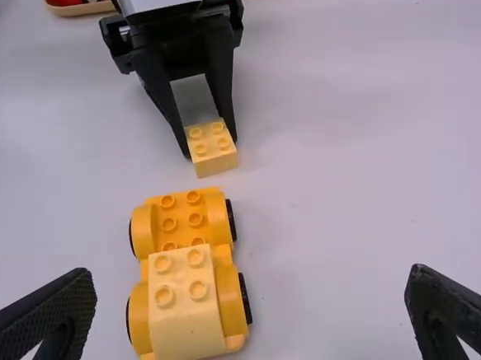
Hey, is the pale yellow block at (x=184, y=314) within 3 cm of your fingertips right now?
(A) No
(B) Yes
(A) No

